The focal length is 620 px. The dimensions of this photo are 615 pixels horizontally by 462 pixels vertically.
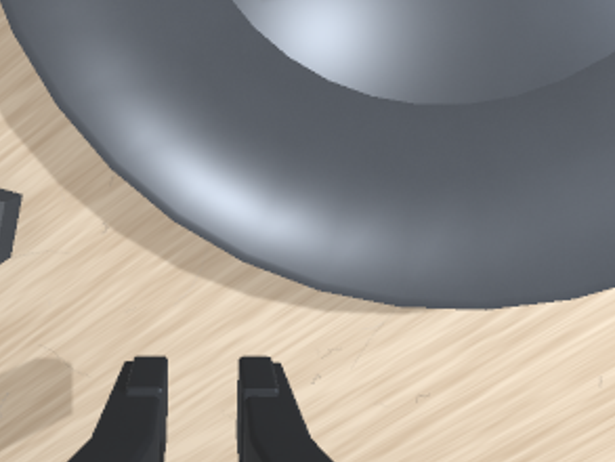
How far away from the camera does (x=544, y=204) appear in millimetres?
180

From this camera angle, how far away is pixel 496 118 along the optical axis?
0.18 m

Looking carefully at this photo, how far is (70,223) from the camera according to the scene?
0.629 ft

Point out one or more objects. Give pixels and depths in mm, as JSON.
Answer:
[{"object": "plate", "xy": [471, 70], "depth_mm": 180}]

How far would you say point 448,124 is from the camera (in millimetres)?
181

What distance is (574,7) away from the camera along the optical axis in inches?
6.94

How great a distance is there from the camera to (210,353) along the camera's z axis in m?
0.20

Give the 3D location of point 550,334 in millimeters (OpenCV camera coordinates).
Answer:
(72, 31, 204)

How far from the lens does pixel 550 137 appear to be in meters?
0.18

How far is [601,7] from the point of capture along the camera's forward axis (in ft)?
0.58
